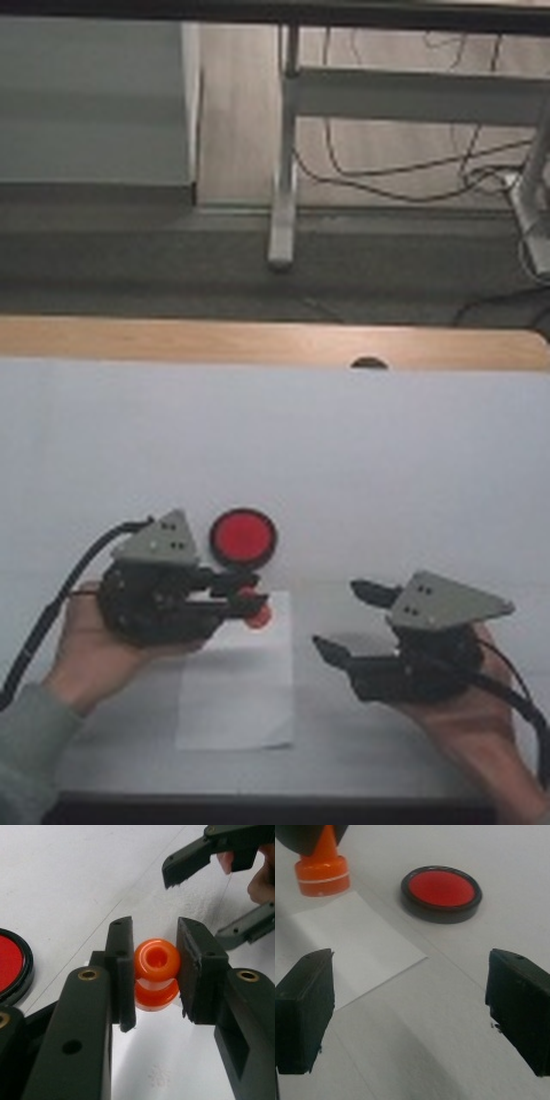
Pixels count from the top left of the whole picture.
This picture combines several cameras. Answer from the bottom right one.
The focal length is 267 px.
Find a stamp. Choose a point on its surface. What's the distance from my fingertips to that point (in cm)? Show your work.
Where the fingertips would meet: pixel (407, 968), depth ≈ 11.2 cm
Stamp: pixel (323, 864), depth ≈ 12.0 cm
Ahead = object depth - fingertip depth = 12.0 - 11.2 = 0.8 cm
Right of the fingertips ≈ -3.8 cm
Down from the fingertips ≈ -4.6 cm
Distance = √(ahead² + right² + down²) = √(0.8² + (-3.8)² + (-4.6)²) = 6.0 cm
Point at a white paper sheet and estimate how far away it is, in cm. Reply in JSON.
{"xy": [281, 959], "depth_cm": 18.2}
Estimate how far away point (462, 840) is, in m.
0.32
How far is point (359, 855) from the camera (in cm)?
28.3
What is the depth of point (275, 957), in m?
0.18
